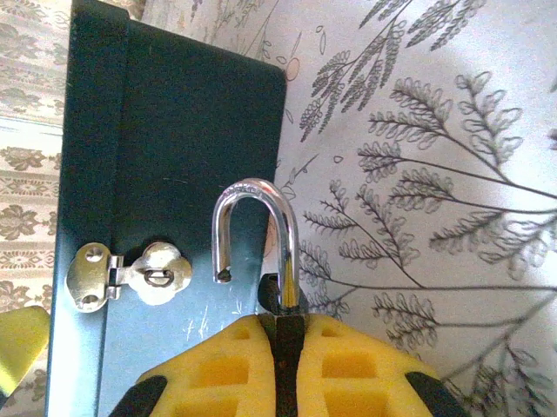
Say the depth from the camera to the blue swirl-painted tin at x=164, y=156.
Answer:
~4.5 in
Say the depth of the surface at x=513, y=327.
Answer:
~2.5 in
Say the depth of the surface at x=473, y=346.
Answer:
~2.7 in
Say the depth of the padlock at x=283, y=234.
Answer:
~3.5 in
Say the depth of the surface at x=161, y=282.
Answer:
~4.6 in
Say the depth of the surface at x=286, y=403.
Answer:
~3.2 in
